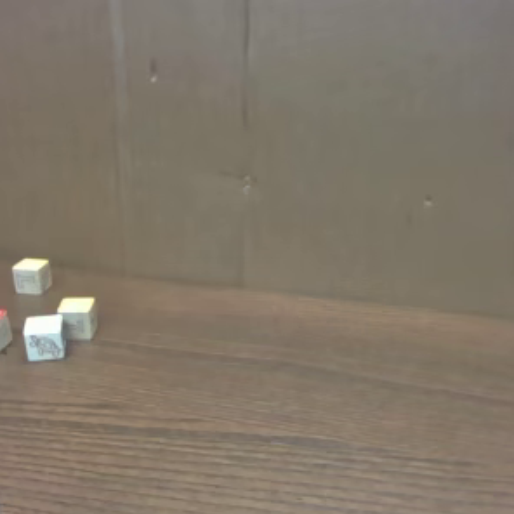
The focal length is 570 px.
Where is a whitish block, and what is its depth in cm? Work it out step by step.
Position in the image: (46, 341)
Endpoints: (42, 317), (47, 360)
Apparent span = sqrt((47 - 42)^2 + (360 - 317)^2) = 43 px
Physical span ≈ 3.8 cm
Depth = focal length * physical span / apparent span = 570 * 3.8 / 43 = 50.4 cm
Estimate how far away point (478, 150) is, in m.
0.543
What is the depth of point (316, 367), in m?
0.497
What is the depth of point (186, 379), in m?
0.474
